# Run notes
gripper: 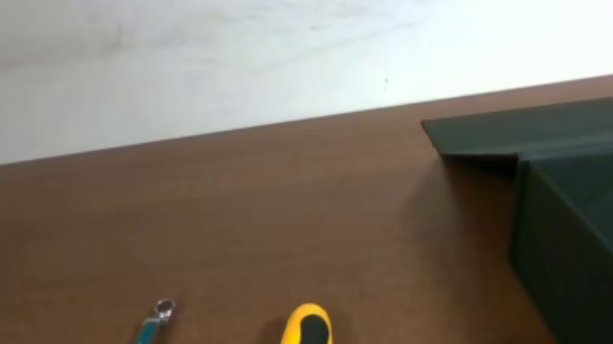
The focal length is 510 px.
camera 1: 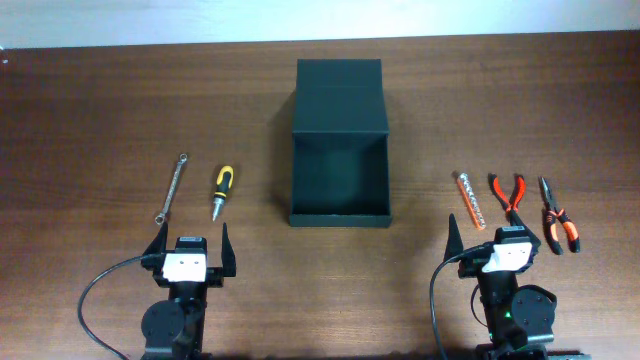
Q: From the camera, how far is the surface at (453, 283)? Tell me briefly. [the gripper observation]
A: Maybe 355 mm.
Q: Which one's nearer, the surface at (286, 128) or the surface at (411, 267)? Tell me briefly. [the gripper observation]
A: The surface at (411, 267), by the look of it.
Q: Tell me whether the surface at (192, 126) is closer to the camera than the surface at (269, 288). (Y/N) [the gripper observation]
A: N
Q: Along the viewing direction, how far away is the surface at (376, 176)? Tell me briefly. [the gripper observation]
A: 489 mm or so.
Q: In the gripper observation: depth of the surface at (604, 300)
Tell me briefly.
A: 260 mm from the camera.
